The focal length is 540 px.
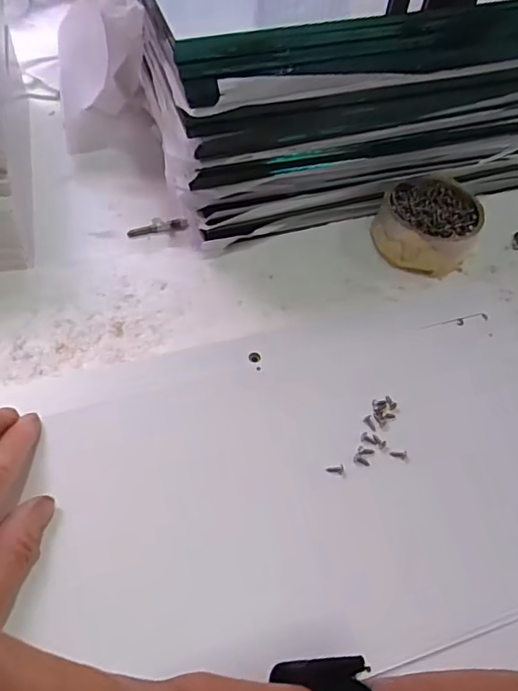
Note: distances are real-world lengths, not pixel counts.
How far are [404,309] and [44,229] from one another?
12.73 inches

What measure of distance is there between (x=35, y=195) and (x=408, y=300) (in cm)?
35.4

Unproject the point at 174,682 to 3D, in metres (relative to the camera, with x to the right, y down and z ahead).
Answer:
(-0.027, 0.110, 0.172)

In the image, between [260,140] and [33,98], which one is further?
[33,98]

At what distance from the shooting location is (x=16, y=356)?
39.0 centimetres

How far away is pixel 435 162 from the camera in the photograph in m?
0.470

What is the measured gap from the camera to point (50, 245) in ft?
1.562

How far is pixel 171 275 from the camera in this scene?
0.443 m

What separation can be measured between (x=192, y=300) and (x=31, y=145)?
0.885ft

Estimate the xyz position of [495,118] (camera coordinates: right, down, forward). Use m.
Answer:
(0.197, -0.189, 0.452)

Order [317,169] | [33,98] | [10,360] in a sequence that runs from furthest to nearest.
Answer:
[33,98]
[317,169]
[10,360]

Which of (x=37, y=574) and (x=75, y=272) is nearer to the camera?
(x=37, y=574)

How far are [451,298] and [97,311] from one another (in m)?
0.288

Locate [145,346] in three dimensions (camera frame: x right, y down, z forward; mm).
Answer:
(-85, 1, 404)

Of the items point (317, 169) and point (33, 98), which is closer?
point (317, 169)

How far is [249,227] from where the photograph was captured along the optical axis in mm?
460

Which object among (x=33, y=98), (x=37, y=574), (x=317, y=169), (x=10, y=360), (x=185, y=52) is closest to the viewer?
(x=37, y=574)

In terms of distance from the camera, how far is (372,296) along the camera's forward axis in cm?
45.3

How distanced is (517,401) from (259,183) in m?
0.256

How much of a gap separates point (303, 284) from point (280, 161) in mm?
99

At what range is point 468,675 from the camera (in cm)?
22.0

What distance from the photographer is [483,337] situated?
41.5 cm

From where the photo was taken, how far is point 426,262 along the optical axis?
0.452 metres
